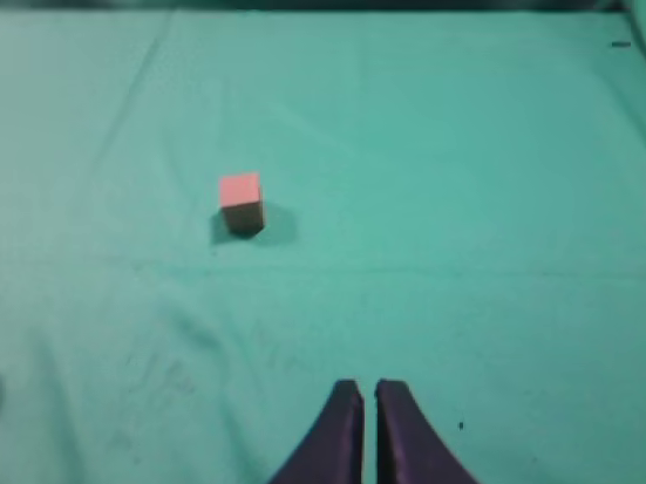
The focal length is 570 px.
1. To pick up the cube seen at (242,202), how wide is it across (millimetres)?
34
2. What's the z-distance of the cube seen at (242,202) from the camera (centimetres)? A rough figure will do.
48
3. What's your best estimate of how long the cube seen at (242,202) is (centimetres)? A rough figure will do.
5
